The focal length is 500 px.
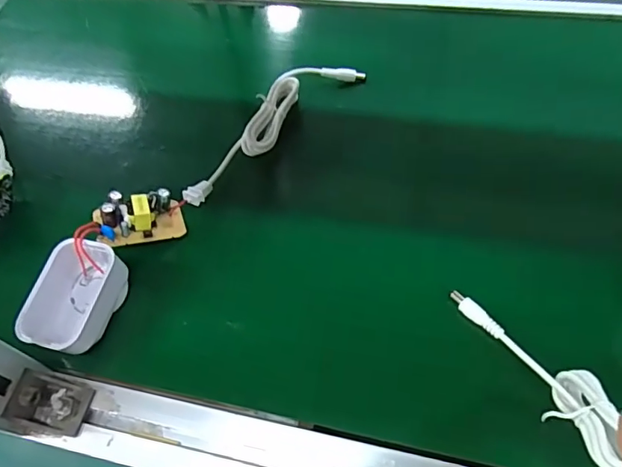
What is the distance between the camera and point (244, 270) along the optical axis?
1.234 ft

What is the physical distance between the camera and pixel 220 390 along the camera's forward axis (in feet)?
1.152

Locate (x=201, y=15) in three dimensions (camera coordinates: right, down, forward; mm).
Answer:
(-121, -240, 546)

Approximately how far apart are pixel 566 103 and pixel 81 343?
1.666ft

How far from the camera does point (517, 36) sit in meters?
0.528

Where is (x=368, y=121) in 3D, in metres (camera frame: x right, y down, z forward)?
(0.052, -0.101, 0.447)

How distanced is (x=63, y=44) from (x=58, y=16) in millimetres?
50

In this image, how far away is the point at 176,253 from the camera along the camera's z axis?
1.197 ft

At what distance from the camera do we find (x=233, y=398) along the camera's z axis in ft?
1.160

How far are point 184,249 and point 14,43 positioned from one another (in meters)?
0.346

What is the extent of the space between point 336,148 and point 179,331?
205 millimetres

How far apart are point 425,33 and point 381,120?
0.173m

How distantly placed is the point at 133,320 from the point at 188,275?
0.161 ft

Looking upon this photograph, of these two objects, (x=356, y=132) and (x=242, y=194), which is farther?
(x=356, y=132)

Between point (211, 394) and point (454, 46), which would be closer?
point (211, 394)

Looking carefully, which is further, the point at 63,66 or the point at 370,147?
the point at 63,66

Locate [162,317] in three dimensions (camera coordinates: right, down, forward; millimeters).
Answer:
(-105, 60, 351)

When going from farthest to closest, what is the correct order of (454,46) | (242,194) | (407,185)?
(454,46) > (407,185) > (242,194)

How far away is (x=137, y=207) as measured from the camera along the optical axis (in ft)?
1.139

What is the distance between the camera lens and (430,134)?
1.466 ft

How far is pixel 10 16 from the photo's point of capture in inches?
21.80

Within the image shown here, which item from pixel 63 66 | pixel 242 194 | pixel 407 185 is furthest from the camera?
pixel 63 66

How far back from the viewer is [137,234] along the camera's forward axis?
355mm
